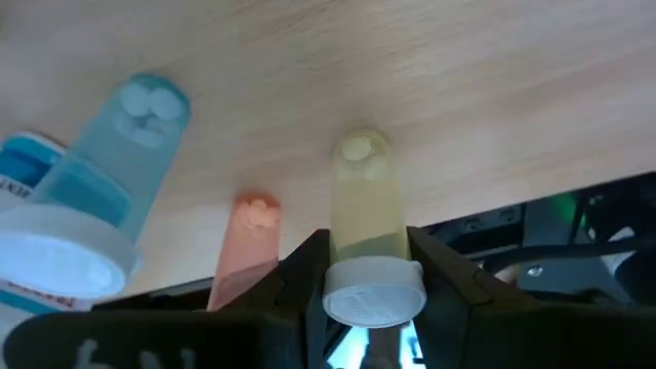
A grasp on the white cap at (374,292) requires a jaw opening of about 0.024 m.
The orange-pink bottle at (251,239) has a depth from the camera of 0.139 m.
The distance from the white cap at (374,292) to the orange-pink bottle at (251,239) is 0.074 m.
The z-distance from the camera to the white cap at (374,292) is 0.079 m.
